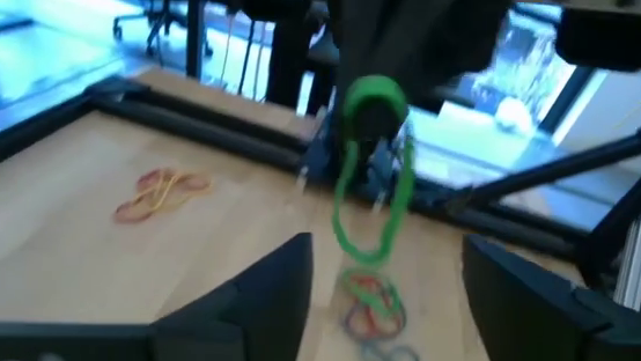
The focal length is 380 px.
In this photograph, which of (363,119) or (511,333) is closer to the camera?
(511,333)

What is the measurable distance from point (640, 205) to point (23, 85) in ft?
8.732

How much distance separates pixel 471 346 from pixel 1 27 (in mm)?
3311

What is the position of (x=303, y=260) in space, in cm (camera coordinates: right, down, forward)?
(-0.4, 1.9, 9.1)

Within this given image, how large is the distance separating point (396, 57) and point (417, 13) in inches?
0.68

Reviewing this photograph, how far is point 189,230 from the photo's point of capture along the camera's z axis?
1.327 feet

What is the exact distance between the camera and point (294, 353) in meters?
0.088

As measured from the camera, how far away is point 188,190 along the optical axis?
1.492 feet

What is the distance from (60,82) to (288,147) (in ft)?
7.364

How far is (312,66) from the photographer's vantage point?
0.799m

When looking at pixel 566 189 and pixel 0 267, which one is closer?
pixel 0 267

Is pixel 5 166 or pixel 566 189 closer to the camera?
pixel 5 166

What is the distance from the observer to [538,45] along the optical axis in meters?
2.811

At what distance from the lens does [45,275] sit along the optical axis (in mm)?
331

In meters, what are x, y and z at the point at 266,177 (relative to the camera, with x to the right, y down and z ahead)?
(-0.071, -0.004, 0.507)

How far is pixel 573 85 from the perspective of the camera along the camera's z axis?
9.264 feet

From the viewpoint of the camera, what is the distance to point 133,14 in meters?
3.002

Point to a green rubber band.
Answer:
(367, 211)
